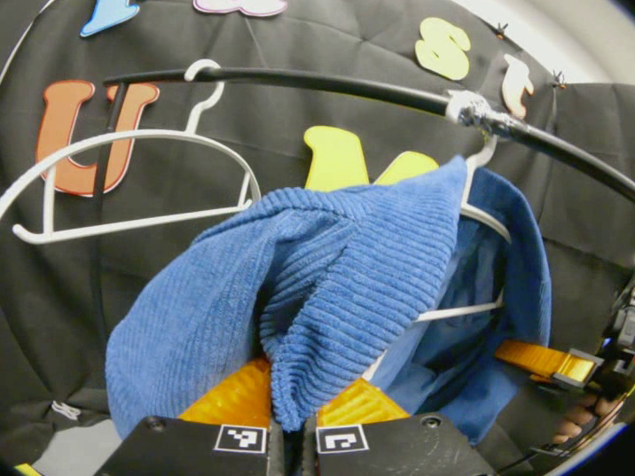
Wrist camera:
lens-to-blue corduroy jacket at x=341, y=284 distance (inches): 4.1
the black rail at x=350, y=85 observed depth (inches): 7.0
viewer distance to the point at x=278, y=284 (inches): 4.6
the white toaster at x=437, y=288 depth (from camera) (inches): no white toaster visible
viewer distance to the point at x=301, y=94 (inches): 20.3
